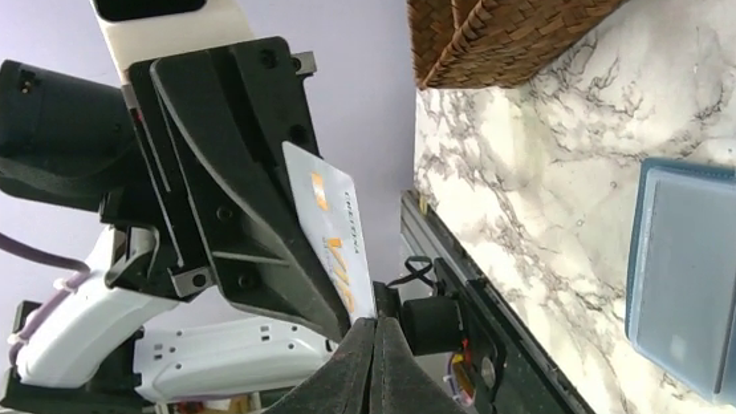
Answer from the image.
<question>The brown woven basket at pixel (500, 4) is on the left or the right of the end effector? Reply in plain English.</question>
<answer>From what I can see, right.</answer>
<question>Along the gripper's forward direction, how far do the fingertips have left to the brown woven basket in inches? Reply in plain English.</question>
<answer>Approx. 7.6in.</answer>
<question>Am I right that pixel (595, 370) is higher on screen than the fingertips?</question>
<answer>No.</answer>
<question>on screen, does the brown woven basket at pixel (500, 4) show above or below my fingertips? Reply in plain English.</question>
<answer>The brown woven basket at pixel (500, 4) appears above the fingertips in the shot.</answer>
